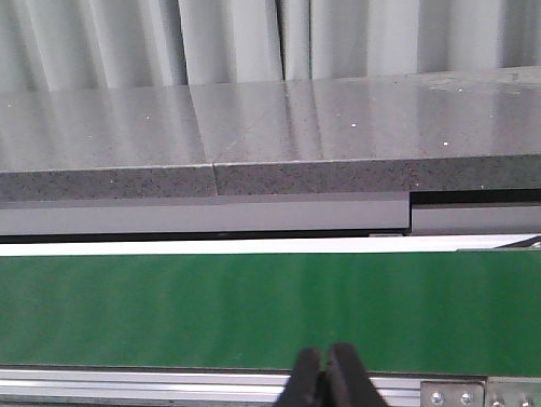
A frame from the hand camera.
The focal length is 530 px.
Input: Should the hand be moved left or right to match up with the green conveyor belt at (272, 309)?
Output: Left
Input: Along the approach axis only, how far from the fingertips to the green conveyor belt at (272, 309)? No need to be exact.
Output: ~229 mm
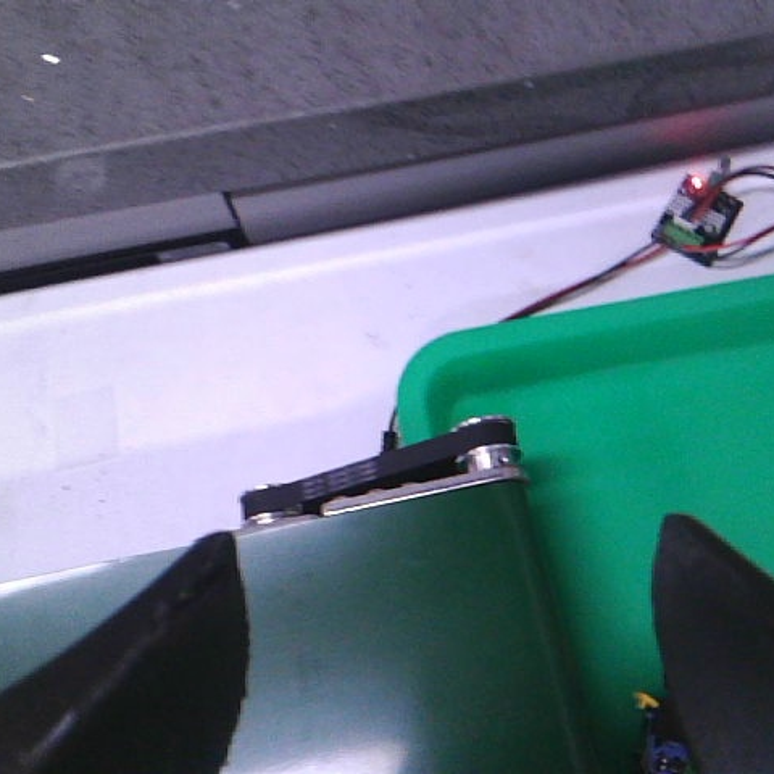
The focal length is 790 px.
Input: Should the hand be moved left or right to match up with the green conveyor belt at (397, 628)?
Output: Left
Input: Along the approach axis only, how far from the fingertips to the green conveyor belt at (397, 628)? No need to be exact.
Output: ~131 mm
